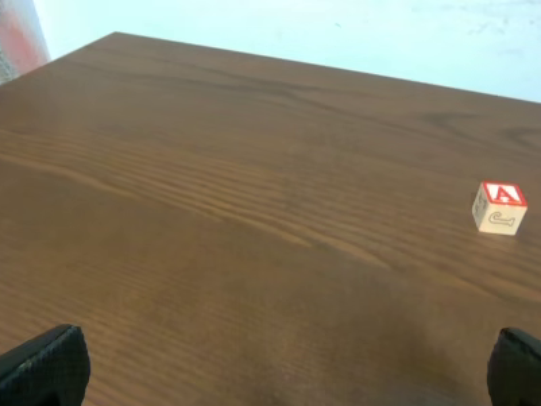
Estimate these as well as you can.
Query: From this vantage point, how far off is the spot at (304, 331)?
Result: 28 cm.
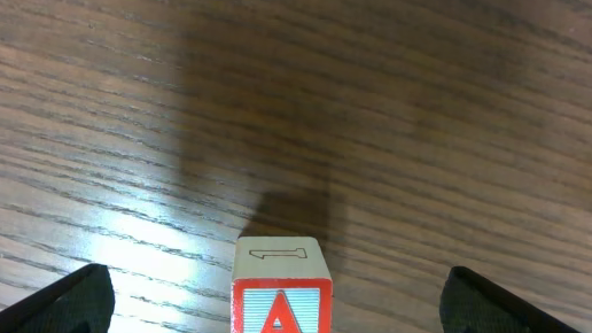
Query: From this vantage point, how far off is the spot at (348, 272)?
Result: 15 cm.
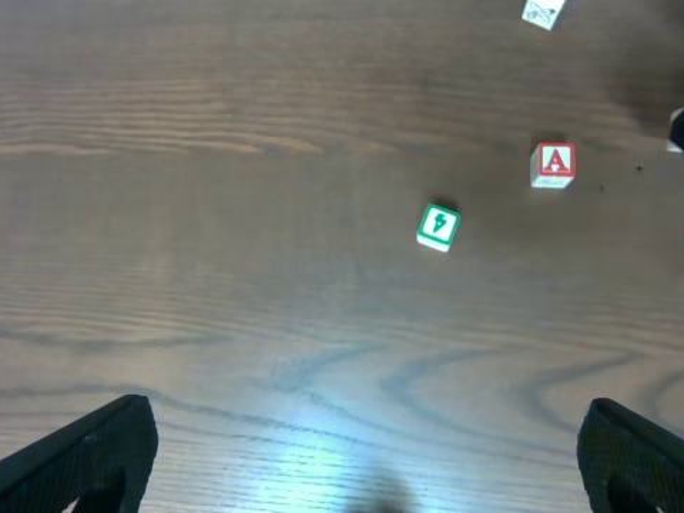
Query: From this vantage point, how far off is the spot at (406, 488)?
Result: 39 cm.
